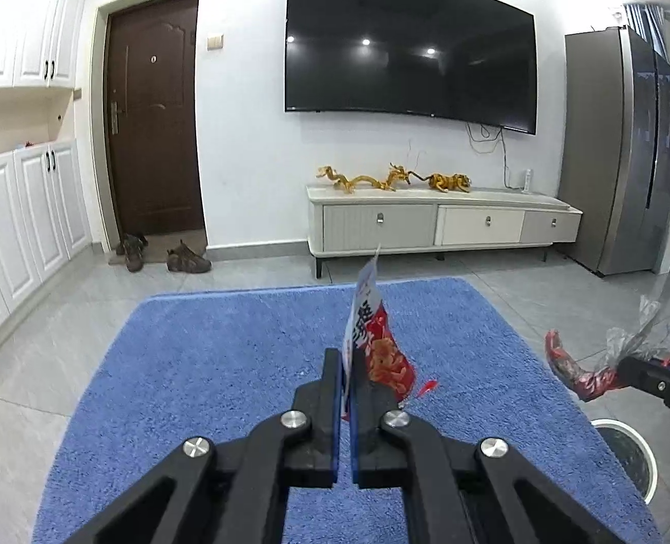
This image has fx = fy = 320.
Prompt: Point to a white TV cabinet. It may not be in the frame, in which case answer 'null'.
Response: column 442, row 222

Prompt: Point to a wall TV, then give the depth in feet. It may not be in the frame, in which case answer 'null'.
Response: column 412, row 42, 4.3 feet

Prompt: Tell me how far into the scene the spot at column 195, row 80 sits, measured from the camera. (in feet)
Response: 4.4 feet

Prompt: Can the camera see the blue rug right now? (yes/no)
Response: Yes

Prompt: Identify whichever of the spot at column 593, row 143 and the spot at column 126, row 331 lies farther from the camera.
Response: The spot at column 593, row 143

